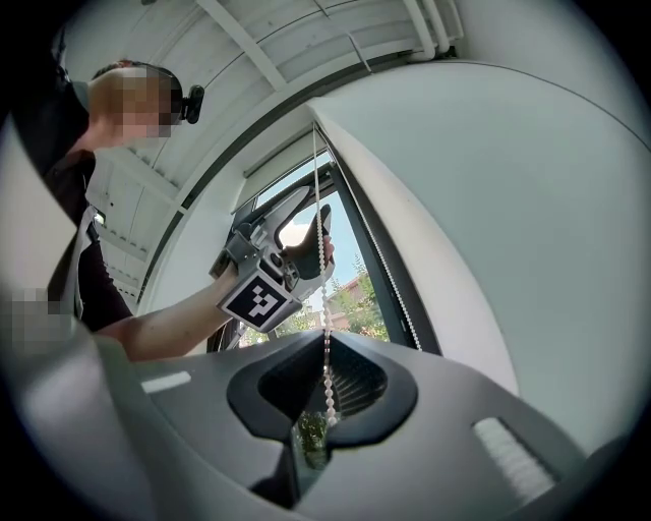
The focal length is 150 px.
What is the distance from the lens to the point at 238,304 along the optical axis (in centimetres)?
12.4

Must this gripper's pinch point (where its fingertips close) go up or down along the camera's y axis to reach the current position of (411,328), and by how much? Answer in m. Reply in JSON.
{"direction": "down", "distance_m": 0.076}

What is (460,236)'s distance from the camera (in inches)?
2.77

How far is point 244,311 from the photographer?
0.129 m

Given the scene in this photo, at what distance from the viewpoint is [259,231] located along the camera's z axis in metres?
0.188

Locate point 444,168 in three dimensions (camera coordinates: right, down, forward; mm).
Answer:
(86, -69, 91)

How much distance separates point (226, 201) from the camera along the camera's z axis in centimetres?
86.1

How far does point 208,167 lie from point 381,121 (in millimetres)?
1631

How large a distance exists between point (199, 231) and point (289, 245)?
0.753 m

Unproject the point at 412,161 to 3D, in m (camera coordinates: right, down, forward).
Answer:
(0.069, -0.083, 0.108)

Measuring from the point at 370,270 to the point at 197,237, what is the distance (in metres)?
0.796

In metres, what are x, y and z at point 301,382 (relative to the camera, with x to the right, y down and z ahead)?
(-0.017, 0.071, 0.075)

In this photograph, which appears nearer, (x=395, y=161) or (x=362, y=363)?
(x=362, y=363)

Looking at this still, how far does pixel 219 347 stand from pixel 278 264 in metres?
0.636

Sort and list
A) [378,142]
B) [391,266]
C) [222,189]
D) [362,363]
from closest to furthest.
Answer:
1. [362,363]
2. [378,142]
3. [391,266]
4. [222,189]

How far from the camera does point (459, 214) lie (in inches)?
2.95

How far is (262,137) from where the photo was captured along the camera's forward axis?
0.964m

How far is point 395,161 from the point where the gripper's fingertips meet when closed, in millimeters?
155

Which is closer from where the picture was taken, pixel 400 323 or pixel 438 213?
pixel 438 213

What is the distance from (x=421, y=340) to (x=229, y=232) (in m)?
1.012

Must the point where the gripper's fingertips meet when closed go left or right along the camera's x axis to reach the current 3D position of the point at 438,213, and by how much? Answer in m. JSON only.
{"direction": "right", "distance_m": 0.074}

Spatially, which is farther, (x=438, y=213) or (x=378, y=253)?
(x=378, y=253)

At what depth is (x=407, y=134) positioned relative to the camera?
12.7cm

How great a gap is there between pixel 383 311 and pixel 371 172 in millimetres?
267

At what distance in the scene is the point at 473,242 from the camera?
6.6cm

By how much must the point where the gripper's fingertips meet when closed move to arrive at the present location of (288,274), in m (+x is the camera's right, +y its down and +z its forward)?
(-0.041, -0.037, 0.063)

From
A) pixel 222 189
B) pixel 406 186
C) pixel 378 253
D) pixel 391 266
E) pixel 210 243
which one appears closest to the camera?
pixel 406 186
